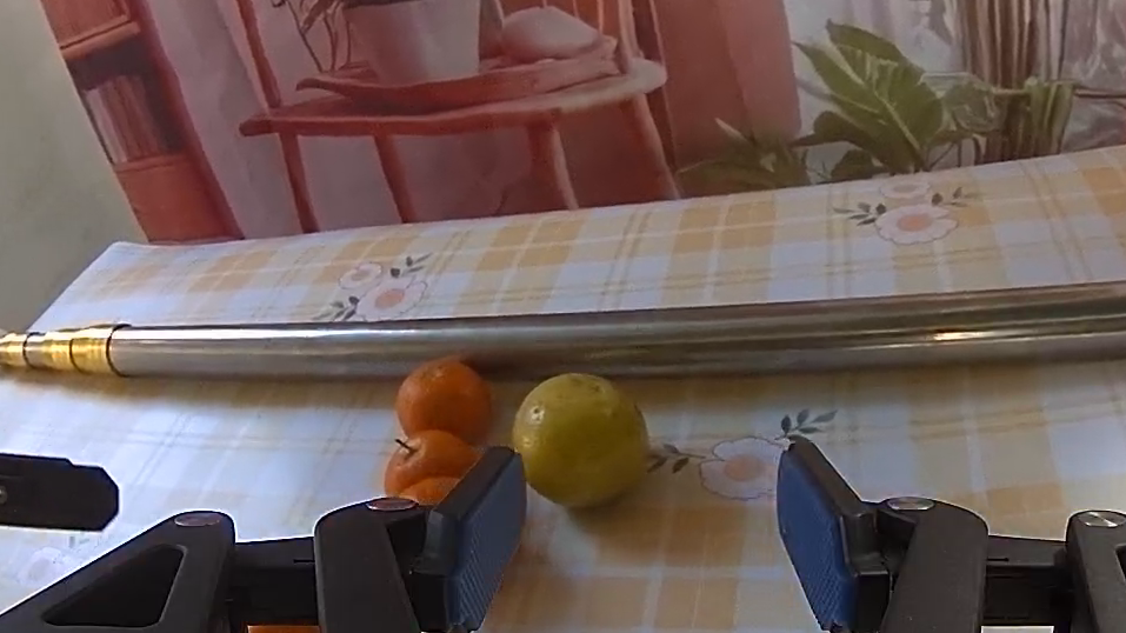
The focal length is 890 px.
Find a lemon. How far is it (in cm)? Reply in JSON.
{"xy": [577, 435], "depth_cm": 29.2}
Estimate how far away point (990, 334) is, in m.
0.31
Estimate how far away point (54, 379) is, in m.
0.46
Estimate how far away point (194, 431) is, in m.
0.39
